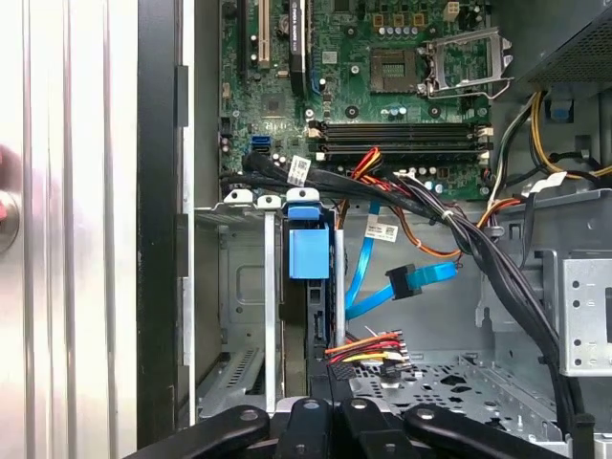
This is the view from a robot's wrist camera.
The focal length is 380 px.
Quick one: depth of the disk at (308, 253)? Measure in inches.
7.9
From the camera's point of view, how much farther is pixel (450, 314) than pixel (524, 41)? Measure in inches.
2.2
Tell me how far it is between pixel (524, 41) and the disk at (308, 253). Measure in inches.
10.2
From the camera's point of view, which is nearer: pixel (157, 417) or pixel (398, 132)?
pixel (157, 417)
